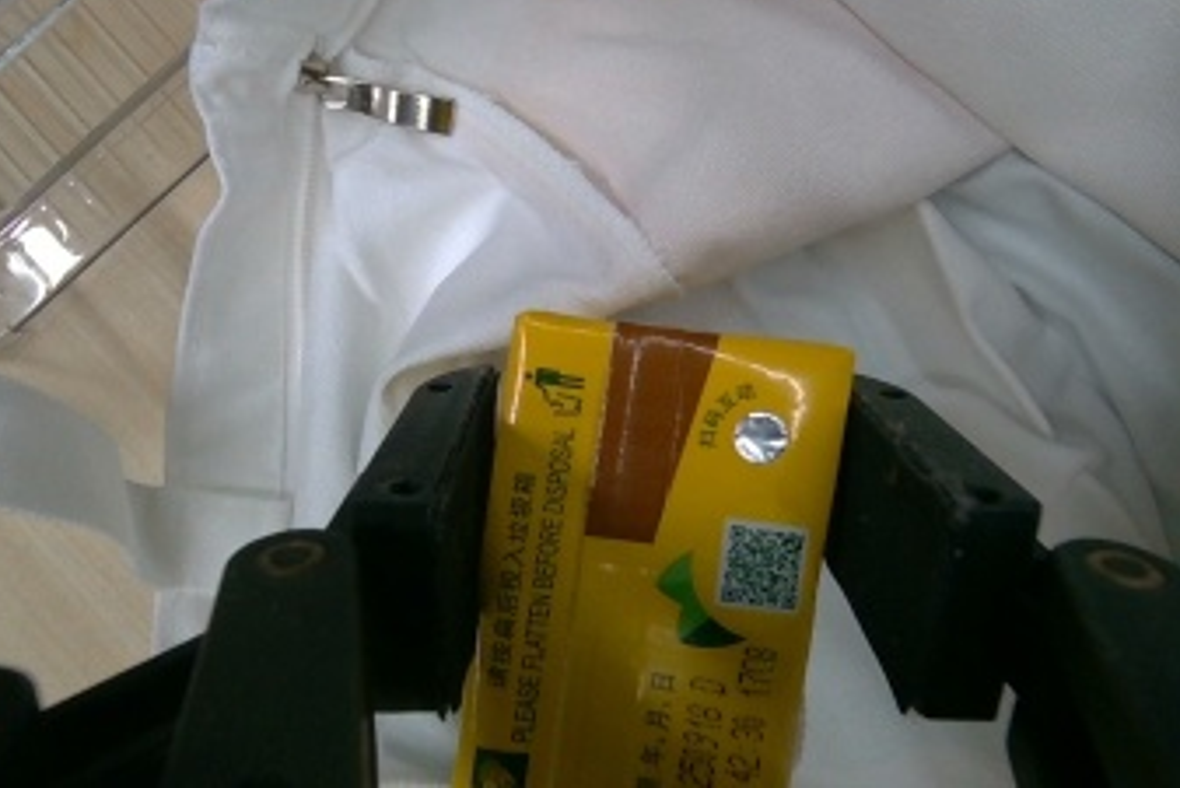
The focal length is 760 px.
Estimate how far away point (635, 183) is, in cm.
15.3
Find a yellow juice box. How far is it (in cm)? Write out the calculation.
Pixel: (670, 429)
Endpoints: (486, 546), (813, 586)
Size in the image = √((813 − 486)² + (586 − 546)²) = 329 px
Real size ≈ 3.8 cm
Depth = focal length × real size ÷ size in the image = 760 × 3.8 ÷ 329 = 8.8 cm
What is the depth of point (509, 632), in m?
0.09
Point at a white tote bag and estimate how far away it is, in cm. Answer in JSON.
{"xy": [940, 159], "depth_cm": 15.8}
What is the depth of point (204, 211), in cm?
19.5
